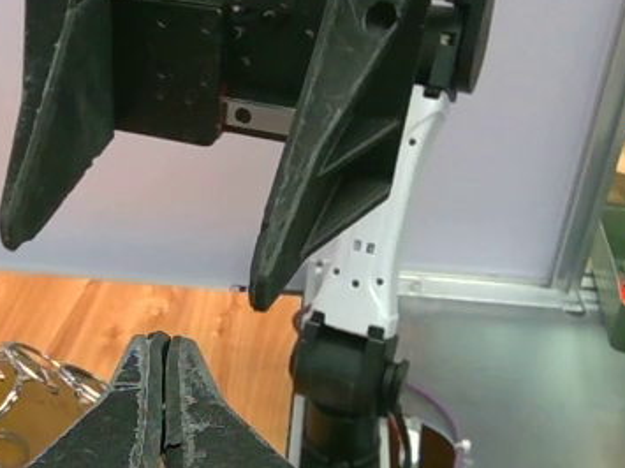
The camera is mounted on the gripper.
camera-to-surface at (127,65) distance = 246 mm
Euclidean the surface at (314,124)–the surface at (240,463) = 120 mm
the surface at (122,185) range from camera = 921 mm
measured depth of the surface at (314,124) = 195 mm
